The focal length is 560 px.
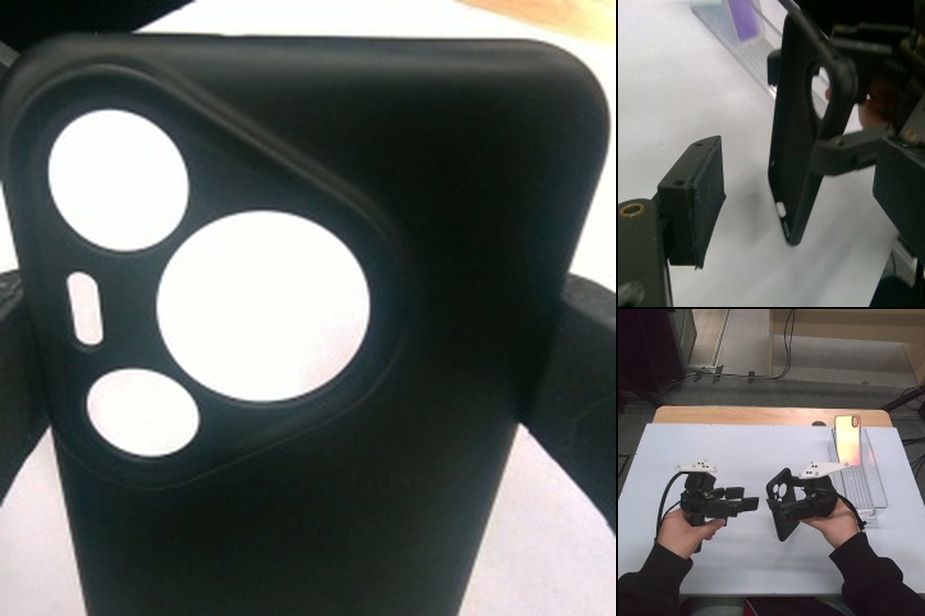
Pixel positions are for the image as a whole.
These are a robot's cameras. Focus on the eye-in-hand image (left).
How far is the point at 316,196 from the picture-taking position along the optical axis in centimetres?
6.7

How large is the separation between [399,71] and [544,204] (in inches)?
0.92

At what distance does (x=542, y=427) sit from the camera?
86 mm

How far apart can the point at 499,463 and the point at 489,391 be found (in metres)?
0.016

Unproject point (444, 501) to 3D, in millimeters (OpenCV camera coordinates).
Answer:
(21, 30, 91)

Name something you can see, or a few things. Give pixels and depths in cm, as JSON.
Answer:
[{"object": "case", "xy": [463, 257], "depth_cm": 7.0}]

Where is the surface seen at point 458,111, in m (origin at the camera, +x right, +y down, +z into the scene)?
(0.017, -0.022, 0.065)

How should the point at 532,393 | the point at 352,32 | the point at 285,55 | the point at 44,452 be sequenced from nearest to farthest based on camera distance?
the point at 285,55 < the point at 532,393 < the point at 44,452 < the point at 352,32

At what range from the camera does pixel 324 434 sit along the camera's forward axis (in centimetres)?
8.0

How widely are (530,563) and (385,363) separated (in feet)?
0.475

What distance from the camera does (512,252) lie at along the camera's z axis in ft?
0.232

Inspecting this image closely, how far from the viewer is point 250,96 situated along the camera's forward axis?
0.067 meters

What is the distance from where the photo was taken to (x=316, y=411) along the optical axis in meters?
0.078

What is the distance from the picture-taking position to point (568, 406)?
0.083m

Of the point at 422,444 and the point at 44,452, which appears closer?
the point at 422,444

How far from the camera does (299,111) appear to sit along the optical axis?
0.217 feet

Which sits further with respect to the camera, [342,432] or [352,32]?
[352,32]

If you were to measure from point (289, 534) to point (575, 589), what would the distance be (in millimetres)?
134
